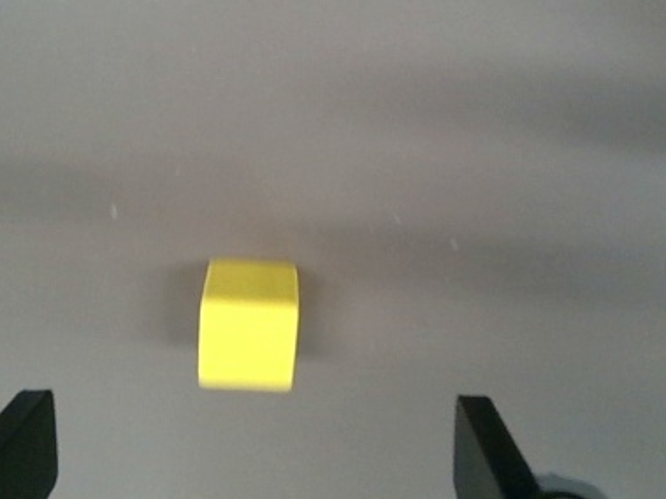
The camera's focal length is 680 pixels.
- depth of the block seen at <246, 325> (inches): 13.6
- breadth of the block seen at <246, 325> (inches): 2.0
